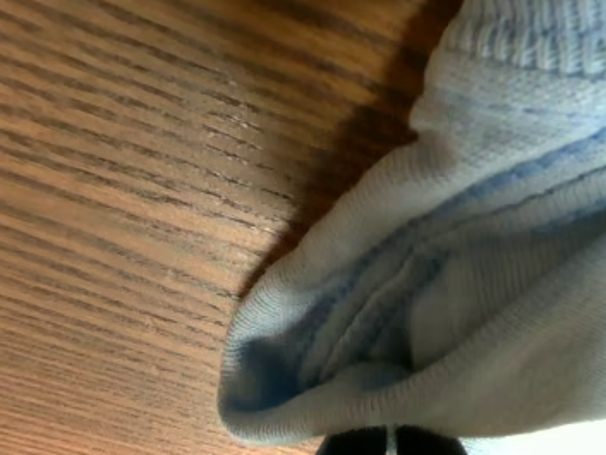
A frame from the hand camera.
The distance from the camera to point (275, 175) comes out to 2.8 inches.
The straight-line distance between point (33, 208) and point (380, 430) is 2.2 inches.
The range from the camera to point (380, 430) is 3.0 inches.
In this image, the depth of point (33, 208) is roughly 3.2 inches.
Point (206, 76) lies at a distance from point (275, 175) of about 0.6 inches.
The real-world distance between point (278, 194) and point (560, 297) is approximately 1.5 inches.
From where the picture was taken, point (560, 297) is about 2.7 inches away.
